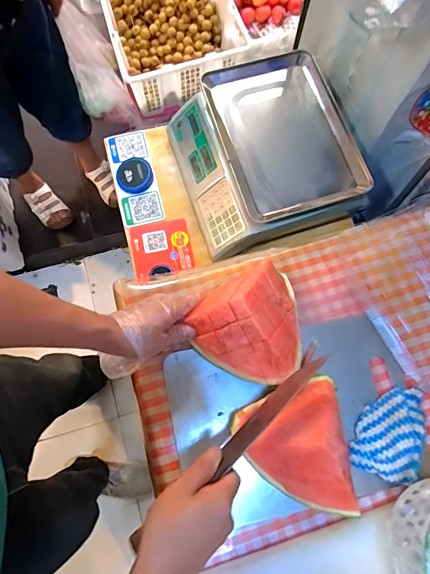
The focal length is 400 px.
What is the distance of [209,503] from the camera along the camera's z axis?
1.253 ft

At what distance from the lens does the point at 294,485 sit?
0.480 metres

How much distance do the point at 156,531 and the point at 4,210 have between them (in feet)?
4.382

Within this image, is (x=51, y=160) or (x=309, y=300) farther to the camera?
(x=51, y=160)

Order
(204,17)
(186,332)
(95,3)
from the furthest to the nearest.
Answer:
1. (95,3)
2. (204,17)
3. (186,332)

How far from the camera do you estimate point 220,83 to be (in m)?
0.800

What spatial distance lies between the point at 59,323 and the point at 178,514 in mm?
227

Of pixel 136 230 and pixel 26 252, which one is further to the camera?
pixel 26 252

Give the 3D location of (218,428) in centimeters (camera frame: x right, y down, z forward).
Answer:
(0.5, 19.7, 55.2)

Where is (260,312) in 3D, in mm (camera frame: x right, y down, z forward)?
(58, 32, 507)

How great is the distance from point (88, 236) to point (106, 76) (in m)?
0.596

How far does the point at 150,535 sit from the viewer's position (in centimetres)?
35.8

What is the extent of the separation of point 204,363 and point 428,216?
1.473 feet

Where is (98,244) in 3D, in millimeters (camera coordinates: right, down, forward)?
(-444, -164, 1506)

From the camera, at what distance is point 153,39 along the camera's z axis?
1.182 m

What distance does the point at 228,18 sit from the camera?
1.112 meters

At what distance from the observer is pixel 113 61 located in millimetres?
1184

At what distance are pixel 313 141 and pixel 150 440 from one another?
0.607 meters

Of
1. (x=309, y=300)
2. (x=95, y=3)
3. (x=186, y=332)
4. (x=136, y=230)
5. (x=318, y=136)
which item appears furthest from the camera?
(x=95, y=3)

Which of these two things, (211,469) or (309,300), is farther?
(309,300)

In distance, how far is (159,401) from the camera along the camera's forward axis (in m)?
0.568

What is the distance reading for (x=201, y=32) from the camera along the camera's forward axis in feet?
3.956

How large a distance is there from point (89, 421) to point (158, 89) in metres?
1.067
